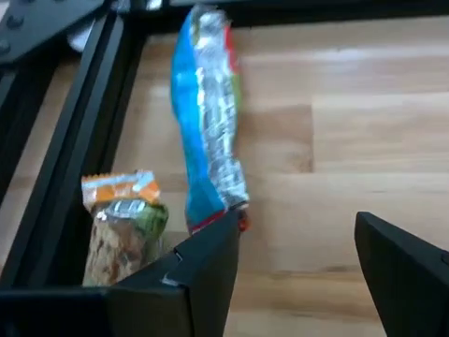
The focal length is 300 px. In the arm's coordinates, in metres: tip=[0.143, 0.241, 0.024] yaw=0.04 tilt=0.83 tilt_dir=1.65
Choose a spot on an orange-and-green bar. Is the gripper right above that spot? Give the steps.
Orange-and-green bar: pixel (123, 225)
Spot straight below the gripper: (296, 240)
Error right in the picture ≈ -0.067 m
Error up in the picture ≈ 0.002 m
Picture right, in the arm's axes = (cos(yaw), sin(yaw)) = (cos(0.04), sin(0.04)) = (0.999, 0.040)
Picture up, in the arm's axes = (-sin(yaw), cos(yaw)) = (-0.040, 0.999)
Move = error right * picture right + error up * picture up = -0.067 * (0.999, 0.040) + 0.002 * (-0.040, 0.999) = (-0.067, -0.001) m
New position = tip + move = (0.143, 0.241) + (-0.067, -0.001) = (0.076, 0.240) m
Length of the move = sqrt((-0.067)^2 + (-0.001)^2) = 0.067 m
Lined up (within 0.02 m)? 0.067 >= 0.02, so no
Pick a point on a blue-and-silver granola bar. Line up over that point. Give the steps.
Blue-and-silver granola bar: pixel (207, 121)
Spot straight below the gripper: (296, 240)
Error right in the picture ≈ -0.037 m
Error up in the picture ≈ 0.047 m
Picture right, in the arm's axes = (cos(yaw), sin(yaw)) = (cos(0.04), sin(0.04)) = (0.999, 0.040)
Picture up, in the arm's axes = (-sin(yaw), cos(yaw)) = (-0.040, 0.999)
Move = error right * picture right + error up * picture up = -0.037 * (0.999, 0.040) + 0.047 * (-0.040, 0.999) = (-0.039, 0.045) m
New position = tip + move = (0.143, 0.241) + (-0.039, 0.045) = (0.104, 0.286) m
Length of the move = sqrt((-0.039)^2 + 0.045^2) = 0.060 m
Lined up to begin with (within 0.02 m)? 0.060 >= 0.02, so no
